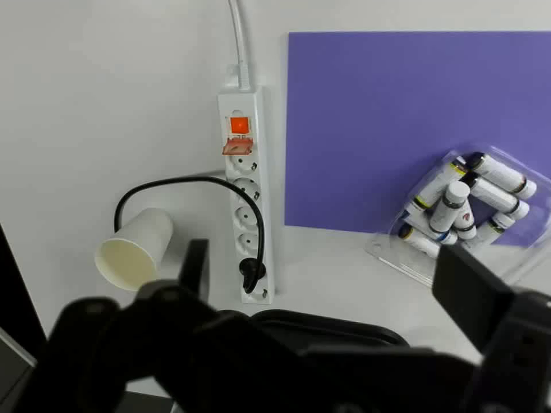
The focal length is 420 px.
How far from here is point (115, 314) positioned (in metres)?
0.104

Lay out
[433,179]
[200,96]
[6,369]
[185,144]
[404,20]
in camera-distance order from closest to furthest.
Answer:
[404,20]
[433,179]
[200,96]
[185,144]
[6,369]

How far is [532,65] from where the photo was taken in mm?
470

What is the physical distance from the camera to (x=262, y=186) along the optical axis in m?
0.550

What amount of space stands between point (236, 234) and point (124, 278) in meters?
0.174

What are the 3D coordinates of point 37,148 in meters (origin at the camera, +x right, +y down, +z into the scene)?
(-0.360, -0.087, 0.613)

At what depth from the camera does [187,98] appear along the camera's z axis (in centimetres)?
54.3

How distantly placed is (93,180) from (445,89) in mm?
498

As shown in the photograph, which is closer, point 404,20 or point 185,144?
point 404,20

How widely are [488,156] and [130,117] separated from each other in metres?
0.451

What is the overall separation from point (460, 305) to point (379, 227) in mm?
452

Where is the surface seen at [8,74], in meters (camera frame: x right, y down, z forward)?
(-0.371, -0.183, 0.560)

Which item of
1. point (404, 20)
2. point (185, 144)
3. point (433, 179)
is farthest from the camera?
point (185, 144)

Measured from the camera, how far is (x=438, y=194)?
503 millimetres

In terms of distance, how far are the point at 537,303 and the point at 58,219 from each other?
70.5cm

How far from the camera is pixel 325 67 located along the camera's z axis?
0.501 m

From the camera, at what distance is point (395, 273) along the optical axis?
0.627m

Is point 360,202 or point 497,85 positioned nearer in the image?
point 497,85

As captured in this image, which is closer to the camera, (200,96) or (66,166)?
(200,96)

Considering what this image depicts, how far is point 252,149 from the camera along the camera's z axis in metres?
0.524

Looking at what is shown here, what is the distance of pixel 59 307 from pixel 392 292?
0.609 m

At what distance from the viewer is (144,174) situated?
0.609 metres

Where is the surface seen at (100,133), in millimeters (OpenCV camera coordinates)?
(-250, -105, 585)
